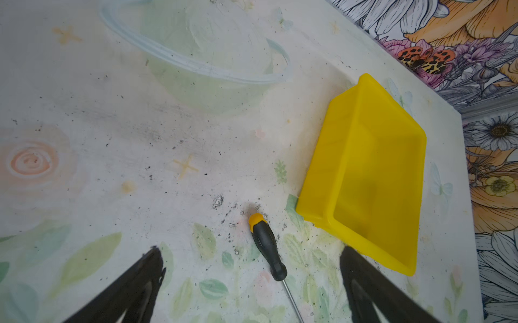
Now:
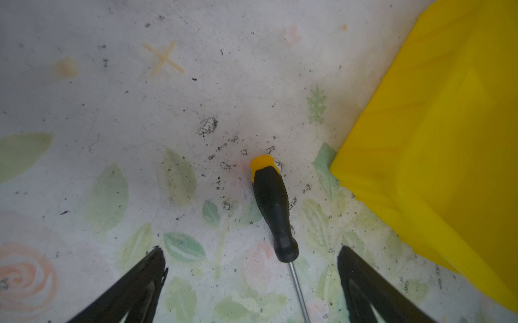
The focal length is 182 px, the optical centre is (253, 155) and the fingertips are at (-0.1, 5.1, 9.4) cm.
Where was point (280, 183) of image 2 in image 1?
[269, 230]
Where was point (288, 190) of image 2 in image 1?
[273, 231]
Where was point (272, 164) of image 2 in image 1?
[262, 218]
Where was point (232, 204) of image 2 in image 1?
[240, 250]
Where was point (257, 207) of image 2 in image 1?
[256, 247]
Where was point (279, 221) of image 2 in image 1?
[271, 253]
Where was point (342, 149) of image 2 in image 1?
[300, 196]
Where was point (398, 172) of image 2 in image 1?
[328, 213]
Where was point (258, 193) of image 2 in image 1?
[256, 239]
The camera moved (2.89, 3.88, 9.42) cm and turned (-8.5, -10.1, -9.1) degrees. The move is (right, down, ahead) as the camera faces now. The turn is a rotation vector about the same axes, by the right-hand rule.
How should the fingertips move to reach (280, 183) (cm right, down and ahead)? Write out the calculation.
In image 1: (269, 230)
Lens distortion: small, but non-square pixels can throw off triangulation
Depth ≈ 14.1 cm
Right of the camera ≈ 2.2 cm
Down from the camera ≈ 2.0 cm
Offset = (right, down, depth) - fingertips = (2.2, 2.0, 14.1) - (-0.1, 5.1, 9.4) = (2.3, -3.1, 4.7) cm
Would the fingertips close on that exact spot? no
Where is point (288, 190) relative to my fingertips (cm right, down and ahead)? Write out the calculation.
In image 1: (273, 231)
Lens distortion: small, but non-square pixels can throw off triangulation
Depth ≈ 16.9 cm
Right of the camera ≈ 3.3 cm
Down from the camera ≈ 3.0 cm
Offset = (right, down, depth) - fingertips = (3.3, 3.0, 16.9) - (-0.1, 5.1, 9.4) = (3.4, -2.1, 7.5) cm
Would the fingertips close on that exact spot? no
